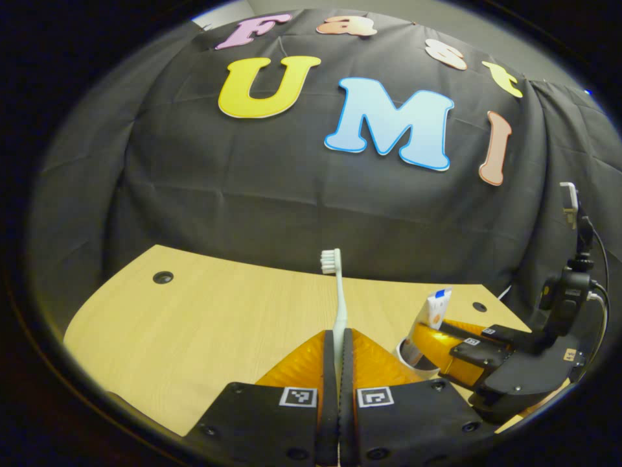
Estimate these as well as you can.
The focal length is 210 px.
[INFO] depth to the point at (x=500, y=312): 42.2 cm
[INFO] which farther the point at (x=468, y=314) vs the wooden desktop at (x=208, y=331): the point at (x=468, y=314)
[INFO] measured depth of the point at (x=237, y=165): 62.2 cm
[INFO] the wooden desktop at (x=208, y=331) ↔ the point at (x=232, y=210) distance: 45.9 cm
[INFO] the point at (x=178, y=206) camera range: 66.3 cm
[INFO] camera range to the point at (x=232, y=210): 66.7 cm
